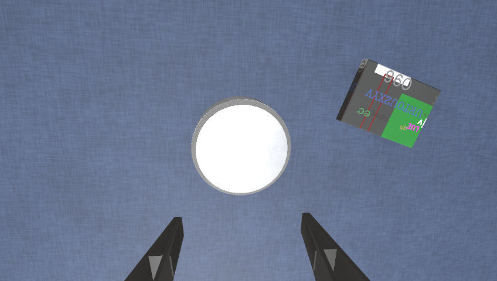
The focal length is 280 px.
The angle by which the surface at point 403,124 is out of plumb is 90°.
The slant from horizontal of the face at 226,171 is 0°.
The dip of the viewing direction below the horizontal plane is 74°.
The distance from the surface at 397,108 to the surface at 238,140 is 15.6 centimeters.
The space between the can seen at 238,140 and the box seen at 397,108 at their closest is 5.4 centimeters.
